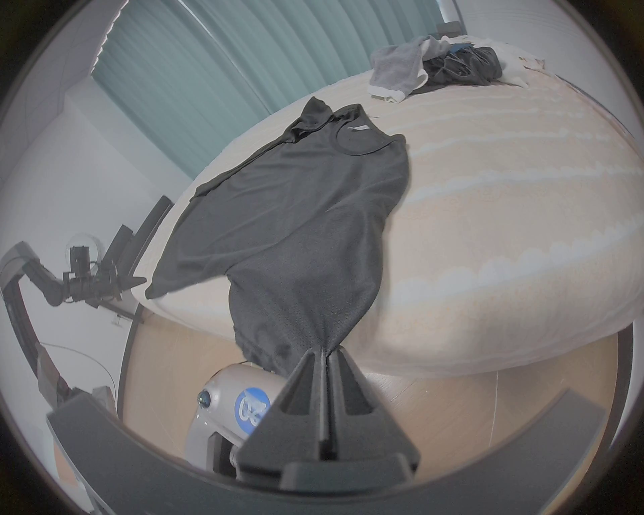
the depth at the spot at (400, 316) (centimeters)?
The depth is 10.2 centimeters.
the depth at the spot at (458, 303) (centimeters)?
The depth is 8.6 centimeters.
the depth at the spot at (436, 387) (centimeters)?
The depth is 31.8 centimeters.
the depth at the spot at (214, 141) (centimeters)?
The depth is 157.6 centimeters.
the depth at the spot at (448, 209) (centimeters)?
The depth is 11.0 centimeters.
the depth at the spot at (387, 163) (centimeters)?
The depth is 15.9 centimeters.
